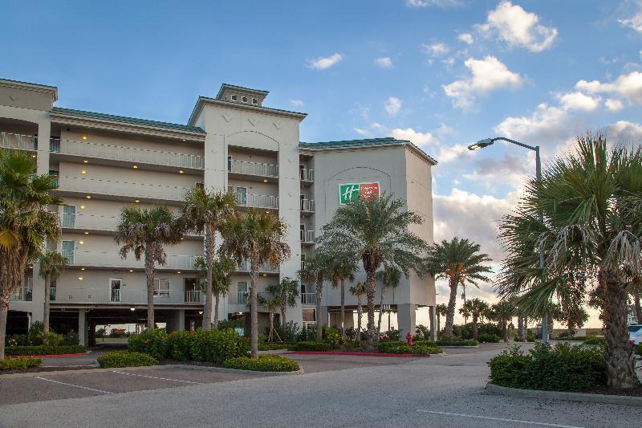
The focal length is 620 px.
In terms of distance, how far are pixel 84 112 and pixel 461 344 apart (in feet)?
115

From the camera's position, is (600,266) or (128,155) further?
(128,155)

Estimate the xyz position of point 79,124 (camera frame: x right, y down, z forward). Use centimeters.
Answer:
(-1833, -683, 4716)

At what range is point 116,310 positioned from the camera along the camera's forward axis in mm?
50188

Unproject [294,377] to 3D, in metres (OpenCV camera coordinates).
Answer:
(-0.94, 5.70, 21.70)

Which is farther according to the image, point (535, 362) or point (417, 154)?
point (417, 154)

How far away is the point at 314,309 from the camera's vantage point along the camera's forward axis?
5362cm

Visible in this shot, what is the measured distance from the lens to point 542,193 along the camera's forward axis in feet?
47.4

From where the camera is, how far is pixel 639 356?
2867 centimetres

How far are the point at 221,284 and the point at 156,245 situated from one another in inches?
344

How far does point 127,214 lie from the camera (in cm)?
3541

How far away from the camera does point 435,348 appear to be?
37375 millimetres

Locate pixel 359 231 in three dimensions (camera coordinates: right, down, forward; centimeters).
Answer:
(244, 111, 3894)

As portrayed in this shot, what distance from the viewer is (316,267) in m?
41.8

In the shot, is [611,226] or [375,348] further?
[375,348]

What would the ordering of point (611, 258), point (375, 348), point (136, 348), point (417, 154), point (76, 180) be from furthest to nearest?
point (417, 154) → point (76, 180) → point (375, 348) → point (136, 348) → point (611, 258)

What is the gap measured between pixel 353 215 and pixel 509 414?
27052mm

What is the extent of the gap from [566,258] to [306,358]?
22591mm

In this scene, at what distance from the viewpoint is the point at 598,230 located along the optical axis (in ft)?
44.5

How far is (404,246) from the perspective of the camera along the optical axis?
46.1m

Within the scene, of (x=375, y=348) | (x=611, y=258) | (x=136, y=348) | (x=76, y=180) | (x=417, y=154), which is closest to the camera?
(x=611, y=258)

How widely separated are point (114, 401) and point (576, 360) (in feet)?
36.0

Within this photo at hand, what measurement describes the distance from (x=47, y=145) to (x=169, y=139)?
9.16m
